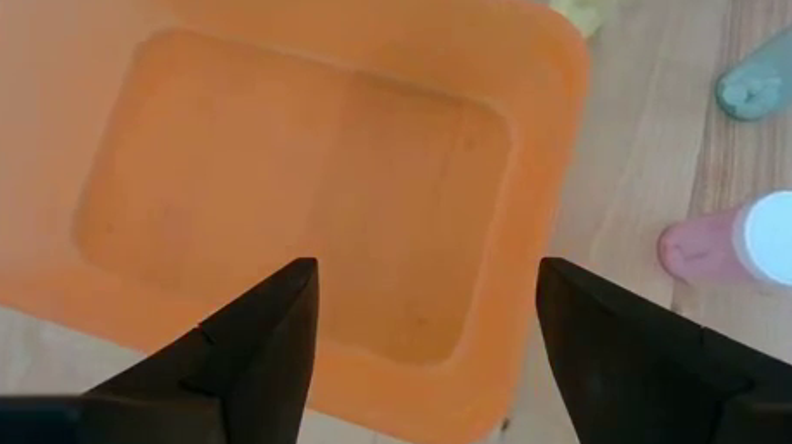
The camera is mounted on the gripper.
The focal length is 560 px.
Looking at the gripper, is the orange bin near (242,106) off to its left or its right?
A) right
B) left
Answer:
B)
Robot, is the pink bottle under 8in from your finger tips?
A) No
B) Yes
Answer:
B)
After going 3in forward, am I still short of the orange bin?
A) No
B) Yes
Answer:
B)
I'm the arm. In my wrist camera, how far is the orange bin above or below where I'm pointing, in inches?
Answer:
up: 0.4in
